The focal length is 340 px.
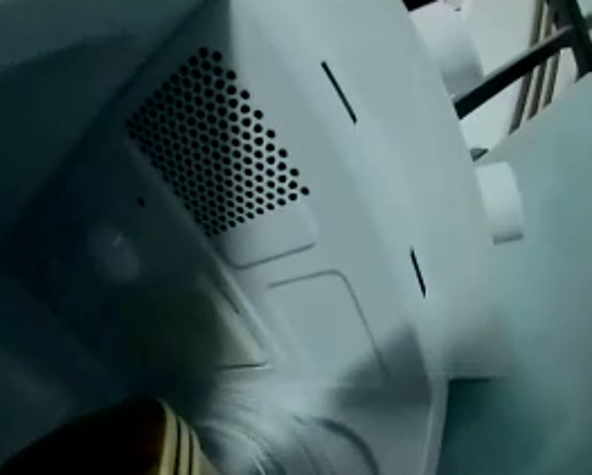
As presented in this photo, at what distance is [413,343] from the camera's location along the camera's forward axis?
0.156 meters

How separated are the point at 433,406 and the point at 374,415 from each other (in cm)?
2.9

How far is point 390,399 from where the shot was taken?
163mm

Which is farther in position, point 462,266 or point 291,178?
point 462,266

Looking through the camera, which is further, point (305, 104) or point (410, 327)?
point (410, 327)

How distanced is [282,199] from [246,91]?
1.58 inches

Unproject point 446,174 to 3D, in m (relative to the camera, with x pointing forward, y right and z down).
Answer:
(0.157, 0.064, -0.028)

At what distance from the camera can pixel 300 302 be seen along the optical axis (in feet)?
0.505

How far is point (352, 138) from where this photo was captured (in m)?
0.131

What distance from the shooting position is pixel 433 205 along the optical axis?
0.157 metres

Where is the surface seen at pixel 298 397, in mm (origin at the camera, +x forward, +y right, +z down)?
(172, 5, 83)

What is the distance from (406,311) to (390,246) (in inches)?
1.14

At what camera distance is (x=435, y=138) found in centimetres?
15.1

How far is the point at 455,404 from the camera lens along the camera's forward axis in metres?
0.193

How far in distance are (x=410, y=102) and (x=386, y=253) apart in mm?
58

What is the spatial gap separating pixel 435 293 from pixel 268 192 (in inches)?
3.61

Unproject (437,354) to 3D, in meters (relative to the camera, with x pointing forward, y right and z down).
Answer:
(0.178, 0.076, 0.055)

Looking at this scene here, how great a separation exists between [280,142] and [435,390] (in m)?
0.134

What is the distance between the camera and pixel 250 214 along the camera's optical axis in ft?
0.464

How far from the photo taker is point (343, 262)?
14.5 cm
